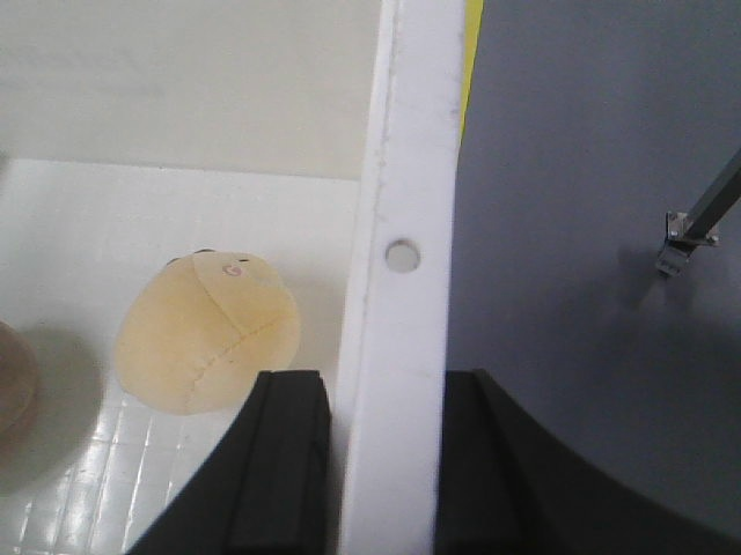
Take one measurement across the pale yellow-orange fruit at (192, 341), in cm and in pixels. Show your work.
True size ≈ 8.9 cm
Opposite edges: (127, 391), (278, 277)
Apparent size = √((278 - 127)² + (391 - 277)²) = 189 px
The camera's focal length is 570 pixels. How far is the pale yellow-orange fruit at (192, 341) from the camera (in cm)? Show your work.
Depth = focal length · true size / apparent size = 570 · 8.9 / 189 = 26.8 cm
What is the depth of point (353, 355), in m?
0.089
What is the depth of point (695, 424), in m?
1.057
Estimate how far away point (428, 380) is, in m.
0.086
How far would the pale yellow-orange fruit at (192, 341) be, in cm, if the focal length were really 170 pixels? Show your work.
Depth = focal length · true size / apparent size = 170 · 8.9 / 189 = 8.0 cm
